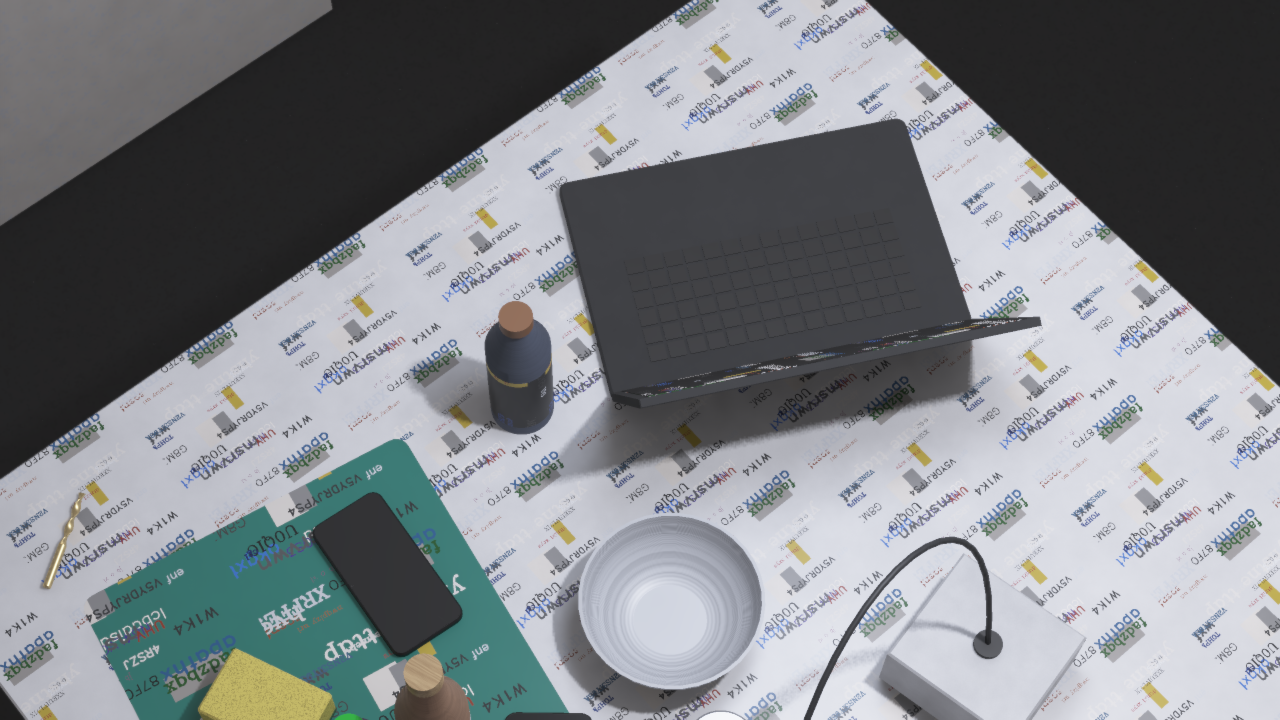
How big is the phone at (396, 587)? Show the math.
Real span ≈ 14.7 cm
Endpoints: (343, 509), (432, 638)
Apparent span = √((432 − 343)² + (638 − 509)²) = 157 px
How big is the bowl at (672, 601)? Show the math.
Real span ≈ 16.2 cm
Endpoints: (578, 601), (764, 601)
Apparent span = 764 − 578 = 186 px
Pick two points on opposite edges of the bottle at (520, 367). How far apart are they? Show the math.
Real span ≈ 5.6 cm
Endpoints: (487, 370), (551, 365)
Apparent span = √((551 − 487)² + (370 − 365)²) = 64 px
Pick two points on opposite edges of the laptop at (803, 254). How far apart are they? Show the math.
Real span ≈ 35.0 cm
Endpoints: (586, 299), (939, 226)
Apparent span = √((939 − 586)² + (299 − 226)²) = 360 px
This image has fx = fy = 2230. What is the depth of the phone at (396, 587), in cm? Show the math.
Depth = focal length × real span / apparent span = 2230 × 14.7 / 157 = 208.8 cm
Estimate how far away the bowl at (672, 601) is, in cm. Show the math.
Depth = focal length × real span / apparent span = 2230 × 16.2 / 186 = 194.2 cm
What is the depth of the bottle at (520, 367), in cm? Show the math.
Depth = focal length × real span / apparent span = 2230 × 5.6 / 64 = 195.1 cm
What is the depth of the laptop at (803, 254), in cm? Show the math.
Depth = focal length × real span / apparent span = 2230 × 35.0 / 360 = 216.8 cm
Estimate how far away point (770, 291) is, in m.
2.119
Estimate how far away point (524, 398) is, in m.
1.994
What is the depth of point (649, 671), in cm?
194.7
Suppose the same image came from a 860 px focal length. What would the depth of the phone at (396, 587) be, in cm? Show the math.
Depth = focal length × real span / apparent span = 860 × 14.7 / 157 = 80.5 cm
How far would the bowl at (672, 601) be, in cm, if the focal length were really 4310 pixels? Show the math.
Depth = focal length × real span / apparent span = 4310 × 16.2 / 186 = 375.4 cm
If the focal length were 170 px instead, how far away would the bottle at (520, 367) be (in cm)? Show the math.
Depth = focal length × real span / apparent span = 170 × 5.6 / 64 = 14.9 cm
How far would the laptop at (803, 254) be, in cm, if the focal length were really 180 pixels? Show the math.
Depth = focal length × real span / apparent span = 180 × 35.0 / 360 = 17.5 cm
